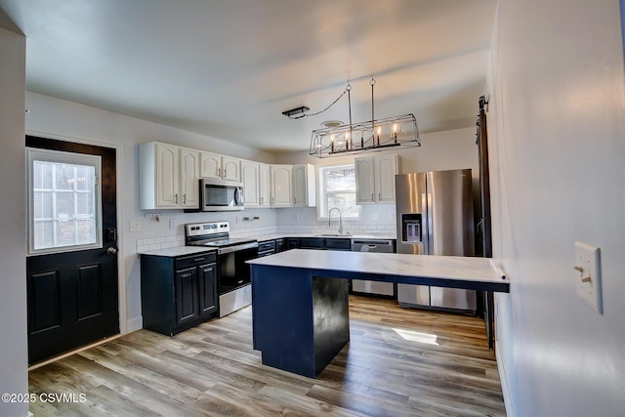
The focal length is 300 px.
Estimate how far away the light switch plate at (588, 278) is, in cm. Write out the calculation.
Endpoints: (588, 244), (591, 308)
Actual size ~ 12.6 cm
Size in pixels = sqrt((591 - 588)**2 + (308 - 244)**2) = 64 px
Depth = focal length * actual size / size in pixels = 300 * 12.6 / 64 = 59.1 cm
